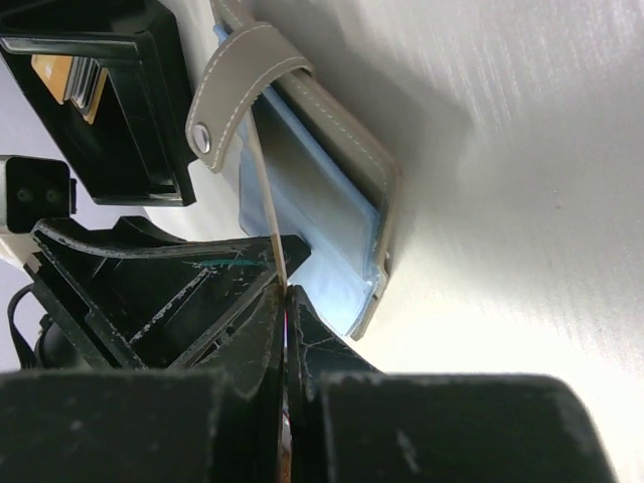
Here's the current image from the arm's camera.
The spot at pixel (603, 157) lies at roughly 3.6 inches from the camera.
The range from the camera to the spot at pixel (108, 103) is 11.9 inches.
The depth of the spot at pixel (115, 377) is 1.3 inches.
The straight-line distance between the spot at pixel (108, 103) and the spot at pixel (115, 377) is 12.7 inches.
